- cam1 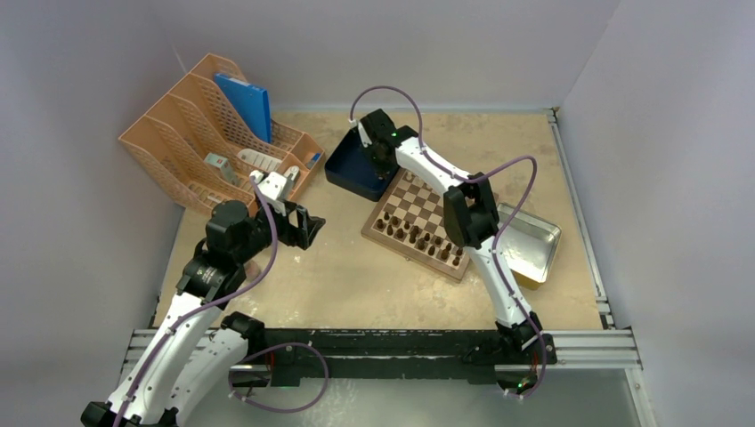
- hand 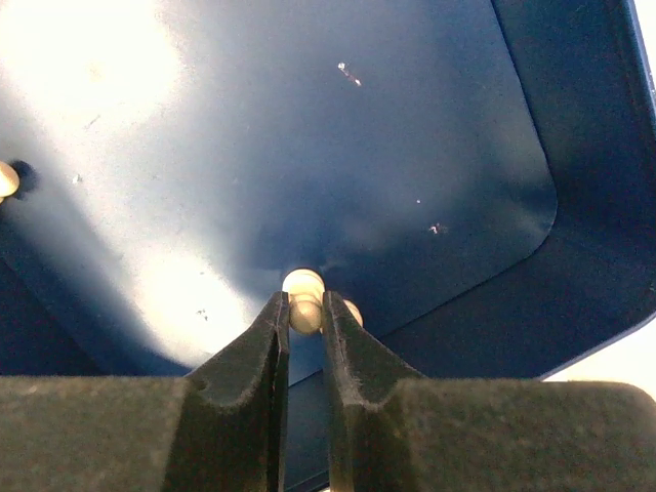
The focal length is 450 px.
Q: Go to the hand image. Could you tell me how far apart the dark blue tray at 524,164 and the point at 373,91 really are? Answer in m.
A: 0.06m
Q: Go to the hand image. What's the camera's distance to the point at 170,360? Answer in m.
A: Depth: 0.17m.
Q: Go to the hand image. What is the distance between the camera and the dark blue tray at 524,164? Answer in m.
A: Somewhere near 0.16m.
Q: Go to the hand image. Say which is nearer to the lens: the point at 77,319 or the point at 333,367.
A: The closer one is the point at 333,367.
